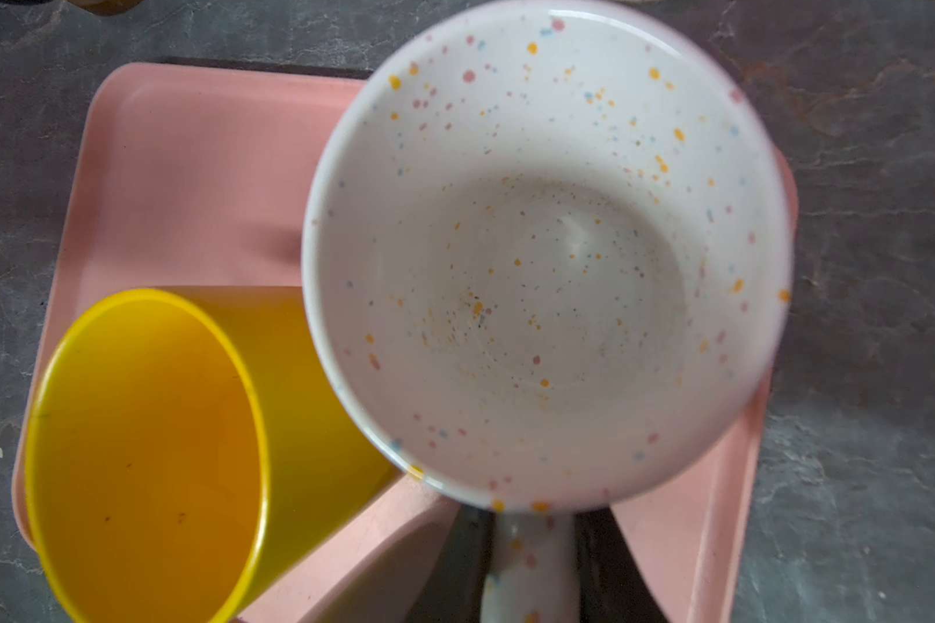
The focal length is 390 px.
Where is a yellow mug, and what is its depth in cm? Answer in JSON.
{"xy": [152, 440], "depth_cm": 12.3}
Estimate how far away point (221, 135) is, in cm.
22.3
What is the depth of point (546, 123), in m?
0.092
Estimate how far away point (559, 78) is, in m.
0.081
